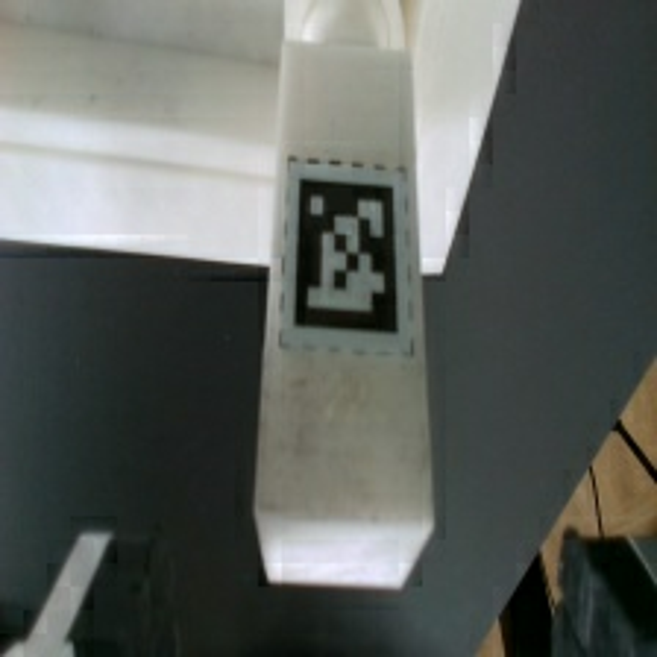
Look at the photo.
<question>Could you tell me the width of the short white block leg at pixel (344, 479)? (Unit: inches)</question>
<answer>1.1 inches</answer>
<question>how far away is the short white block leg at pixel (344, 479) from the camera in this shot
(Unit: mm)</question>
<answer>79 millimeters</answer>
